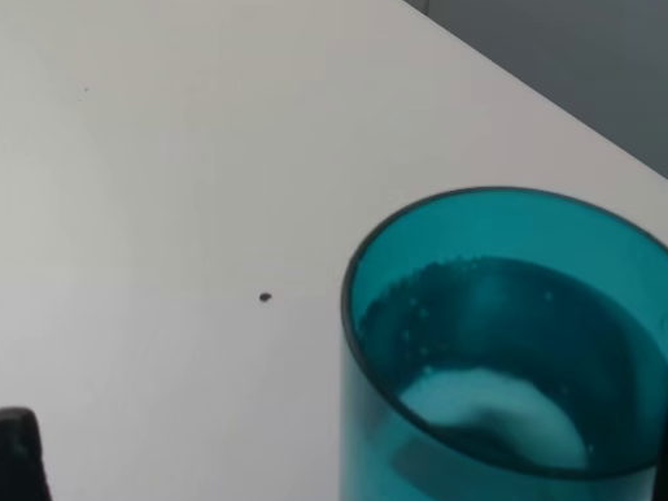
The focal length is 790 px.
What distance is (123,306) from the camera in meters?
0.25

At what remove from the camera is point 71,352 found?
0.779 ft

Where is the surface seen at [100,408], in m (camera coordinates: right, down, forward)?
(-0.066, 0.044, 0.226)

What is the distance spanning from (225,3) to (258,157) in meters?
0.11

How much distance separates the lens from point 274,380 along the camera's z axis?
234 millimetres

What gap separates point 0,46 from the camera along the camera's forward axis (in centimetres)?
34.6

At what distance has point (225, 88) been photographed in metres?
0.33

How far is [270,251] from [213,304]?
0.094 ft

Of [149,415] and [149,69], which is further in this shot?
[149,69]

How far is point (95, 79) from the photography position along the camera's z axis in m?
0.33

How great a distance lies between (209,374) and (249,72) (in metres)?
0.15

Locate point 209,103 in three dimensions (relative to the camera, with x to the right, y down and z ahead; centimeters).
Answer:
(-5.1, -6.0, 32.1)

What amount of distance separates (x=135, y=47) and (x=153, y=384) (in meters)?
0.17

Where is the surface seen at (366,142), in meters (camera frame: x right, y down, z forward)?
(0.013, -0.042, 0.308)

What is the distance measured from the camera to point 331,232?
0.27 m

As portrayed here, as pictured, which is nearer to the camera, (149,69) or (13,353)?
(13,353)

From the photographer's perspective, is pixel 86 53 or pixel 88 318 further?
pixel 86 53

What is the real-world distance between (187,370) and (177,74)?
14.9 centimetres

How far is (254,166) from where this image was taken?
0.30 meters

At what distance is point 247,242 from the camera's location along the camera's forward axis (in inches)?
10.66

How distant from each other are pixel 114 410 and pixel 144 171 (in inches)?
3.95
